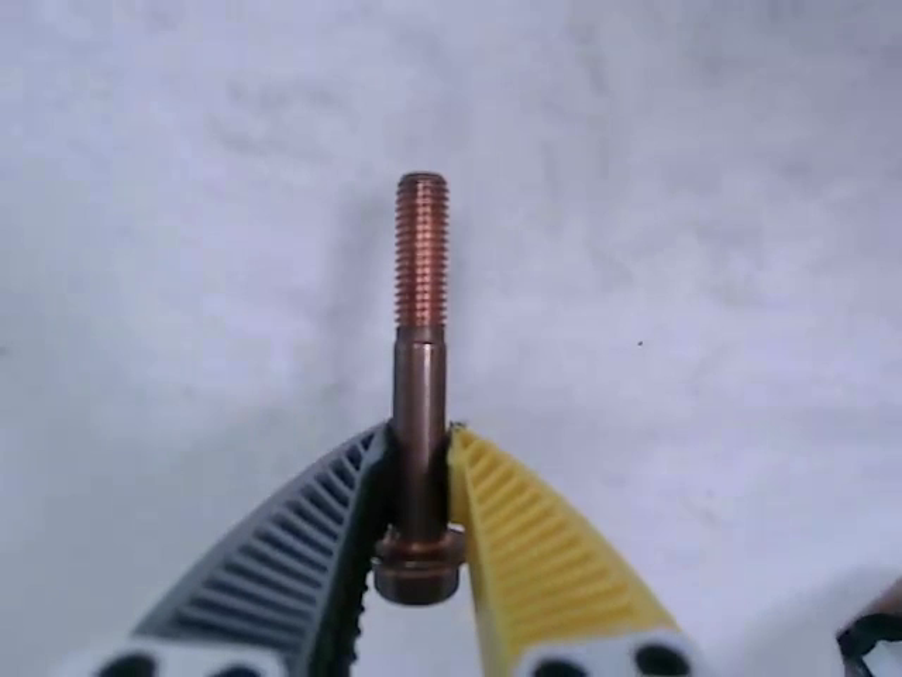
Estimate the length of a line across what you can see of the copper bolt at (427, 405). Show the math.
Physical size ≈ 7.8 cm
Opposite edges: (416, 604), (441, 178)
Size in pixels = sqrt((441 - 416)^2 + (604 - 178)^2) = 427 px
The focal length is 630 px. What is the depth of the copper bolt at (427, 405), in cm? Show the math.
Depth = focal length * physical size / size in pixels = 630 * 7.8 / 427 = 11.5 cm
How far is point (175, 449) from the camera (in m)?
0.163
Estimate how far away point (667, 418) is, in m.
0.166
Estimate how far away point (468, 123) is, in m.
0.134
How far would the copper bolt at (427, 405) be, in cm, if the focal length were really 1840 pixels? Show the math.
Depth = focal length * physical size / size in pixels = 1840 * 7.8 / 427 = 33.6 cm
